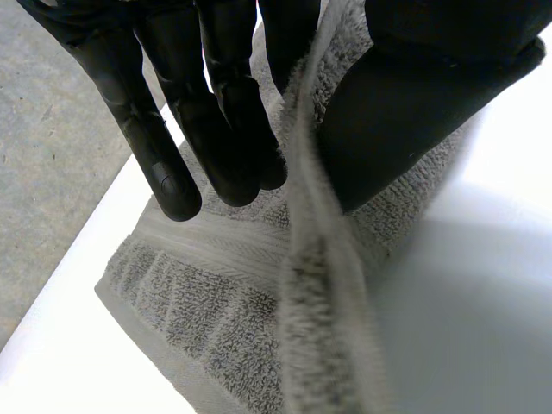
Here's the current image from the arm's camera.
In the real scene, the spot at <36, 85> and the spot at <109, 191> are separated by 19.8 centimetres, point to point.
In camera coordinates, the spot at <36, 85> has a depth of 53.9 centimetres.
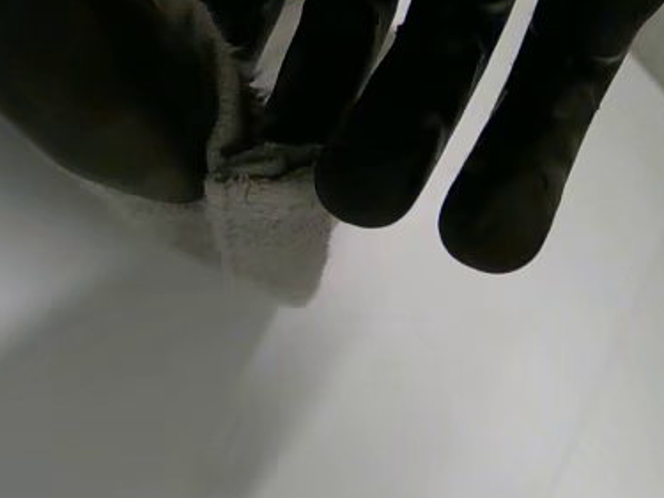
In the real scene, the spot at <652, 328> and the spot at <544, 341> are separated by 11.7 centimetres, point to point.
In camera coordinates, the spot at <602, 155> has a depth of 53.5 centimetres.
